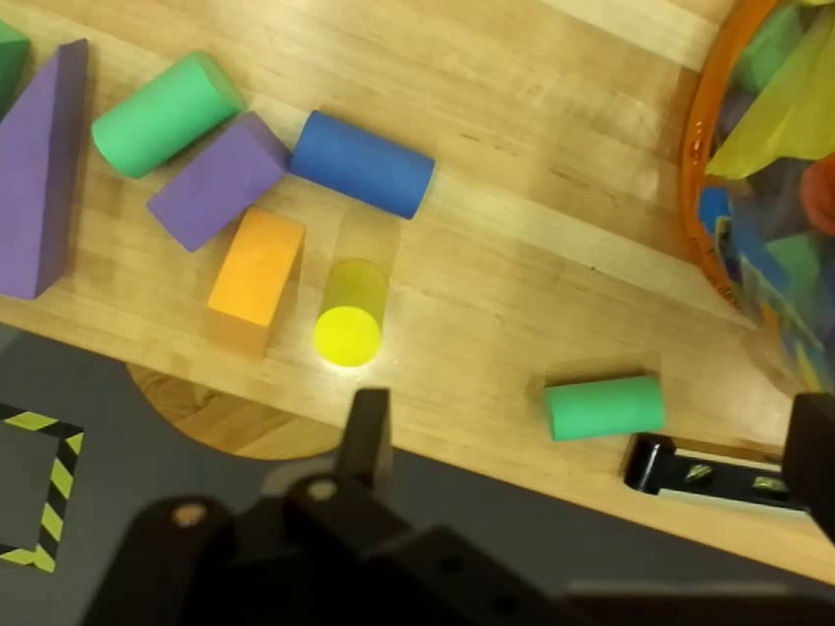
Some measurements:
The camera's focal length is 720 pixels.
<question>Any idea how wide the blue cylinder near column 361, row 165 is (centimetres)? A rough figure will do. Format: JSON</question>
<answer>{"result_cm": 4}</answer>
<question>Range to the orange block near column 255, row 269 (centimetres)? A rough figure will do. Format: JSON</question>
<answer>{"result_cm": 43}</answer>
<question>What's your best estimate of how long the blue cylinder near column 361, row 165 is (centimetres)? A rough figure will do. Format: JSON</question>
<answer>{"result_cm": 7}</answer>
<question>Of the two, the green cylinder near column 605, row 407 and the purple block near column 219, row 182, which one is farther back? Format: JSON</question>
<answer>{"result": "green cylinder"}</answer>
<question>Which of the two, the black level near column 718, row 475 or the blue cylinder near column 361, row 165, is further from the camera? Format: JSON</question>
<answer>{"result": "black level"}</answer>
